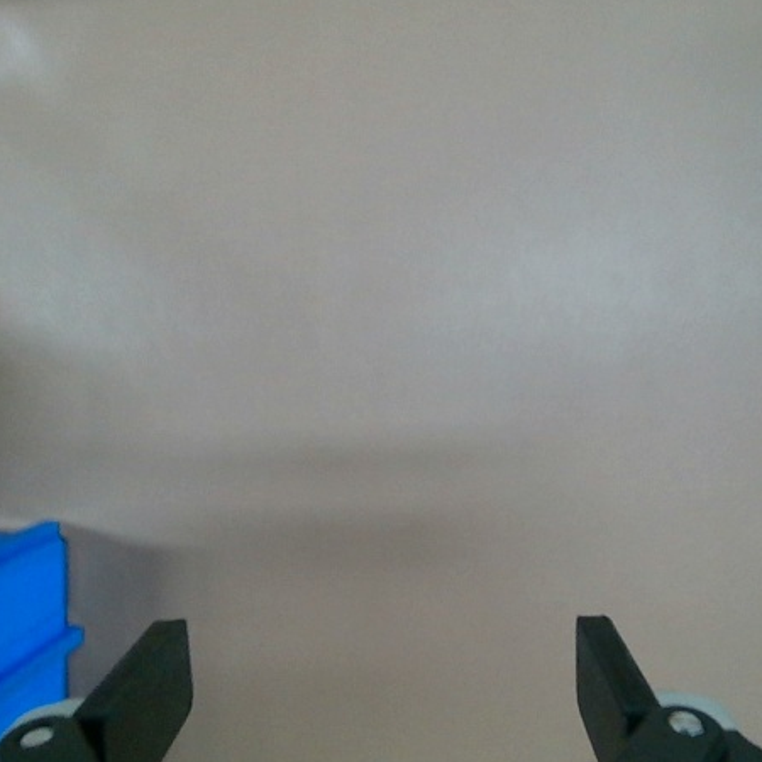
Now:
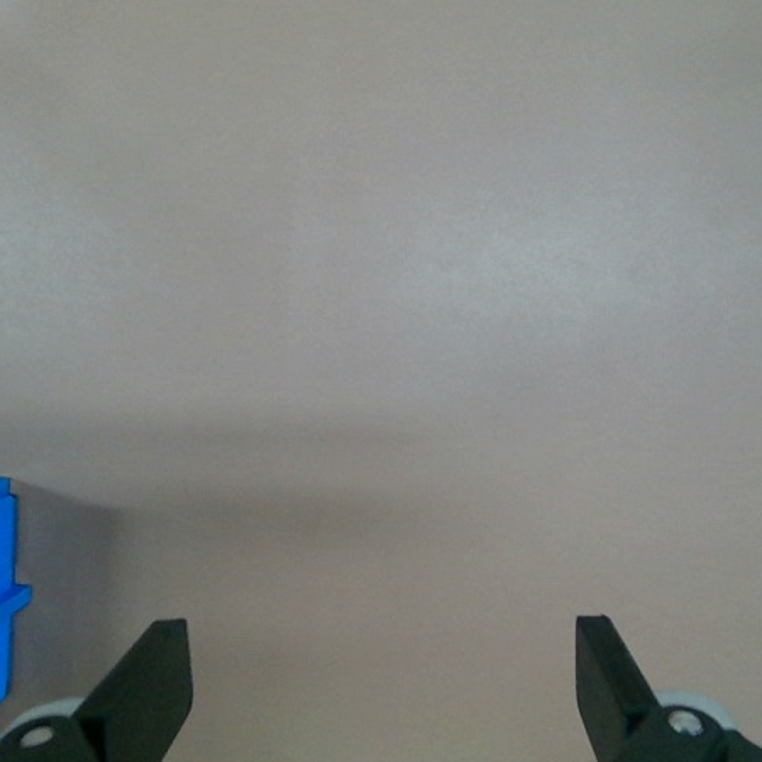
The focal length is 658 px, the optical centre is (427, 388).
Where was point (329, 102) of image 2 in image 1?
[347, 133]
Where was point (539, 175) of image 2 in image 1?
[564, 188]
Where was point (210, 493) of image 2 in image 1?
[250, 530]
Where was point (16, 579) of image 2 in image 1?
[68, 622]
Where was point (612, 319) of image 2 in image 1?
[651, 331]
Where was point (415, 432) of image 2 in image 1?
[452, 460]
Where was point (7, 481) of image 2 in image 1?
[57, 525]
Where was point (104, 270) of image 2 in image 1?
[139, 314]
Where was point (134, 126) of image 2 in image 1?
[162, 173]
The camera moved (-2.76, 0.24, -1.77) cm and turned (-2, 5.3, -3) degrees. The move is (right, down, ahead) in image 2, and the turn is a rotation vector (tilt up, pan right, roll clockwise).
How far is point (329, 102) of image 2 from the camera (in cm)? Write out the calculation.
Same point in image 1: (347, 133)
Lens distortion: small
Without the rotation = (347, 133) rotated by (2, -5.3, 3) degrees = (297, 97)
Disparity in x = 297 - 329 = -32 px
Pixels from centre = 297 - 427 = -130 px
Depth = (focal length * move right - pixels from centre * move ahead) / disparity = (658 * (-2.76) - (-130) * (-1.77)) / (-32) = (-1816.08 - 230.1) / (-32) = -2046.18 / (-32) = 63.9 cm
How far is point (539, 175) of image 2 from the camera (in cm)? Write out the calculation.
Same point in image 1: (564, 188)
Lens distortion: small
Without the rotation = (564, 188) rotated by (2, -5.3, 3) degrees = (513, 172)
Disparity in x = 513 - 539 = -26 px
Pixels from centre = 513 - 427 = 86 px
Depth = (focal length * move right - pixels from centre * move ahead) / disparity = (658 * (-2.76) - 86 * (-1.77)) / (-26) = (-1816.08 - (-152.22)) / (-26) = -1663.86 / (-26) = 64.0 cm
